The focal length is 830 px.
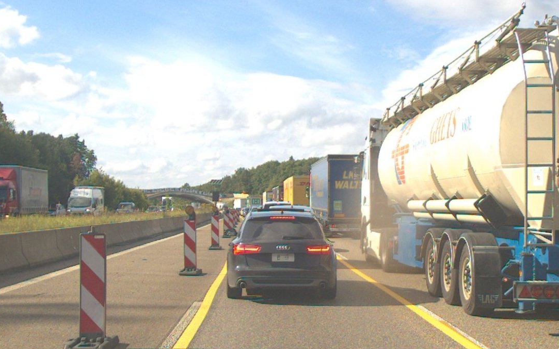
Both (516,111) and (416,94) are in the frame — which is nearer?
(516,111)

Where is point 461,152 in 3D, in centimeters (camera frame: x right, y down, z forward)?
(275, -31, 1257)

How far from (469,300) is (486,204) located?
150 centimetres

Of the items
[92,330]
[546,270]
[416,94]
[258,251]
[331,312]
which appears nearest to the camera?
[92,330]

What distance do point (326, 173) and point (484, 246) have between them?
29769mm

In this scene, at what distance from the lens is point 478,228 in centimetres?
1370

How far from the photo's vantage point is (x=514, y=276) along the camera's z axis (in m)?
10.2

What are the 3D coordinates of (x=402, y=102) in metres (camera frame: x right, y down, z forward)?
(2.69, -1.50, 18.18)

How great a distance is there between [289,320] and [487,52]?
4.45m

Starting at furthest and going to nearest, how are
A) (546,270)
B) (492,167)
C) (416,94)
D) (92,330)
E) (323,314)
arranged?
1. (416,94)
2. (323,314)
3. (492,167)
4. (546,270)
5. (92,330)

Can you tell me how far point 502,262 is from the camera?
11401mm

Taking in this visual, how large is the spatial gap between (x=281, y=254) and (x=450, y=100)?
4.03 meters

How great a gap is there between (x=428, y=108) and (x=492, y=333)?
7580 millimetres

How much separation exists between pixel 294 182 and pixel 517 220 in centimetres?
5661

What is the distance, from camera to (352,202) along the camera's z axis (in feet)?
135

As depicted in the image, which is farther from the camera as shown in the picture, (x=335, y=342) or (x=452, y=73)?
(x=452, y=73)

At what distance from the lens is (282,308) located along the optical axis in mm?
12715

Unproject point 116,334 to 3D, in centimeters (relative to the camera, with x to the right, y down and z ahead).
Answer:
(-194, 181, 989)

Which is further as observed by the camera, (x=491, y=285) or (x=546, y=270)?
(x=491, y=285)

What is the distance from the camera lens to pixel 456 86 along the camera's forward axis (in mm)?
14402

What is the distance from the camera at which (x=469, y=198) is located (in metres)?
13.5

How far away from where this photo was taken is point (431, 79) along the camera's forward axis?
15259mm

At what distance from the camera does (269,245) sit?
13.3 m
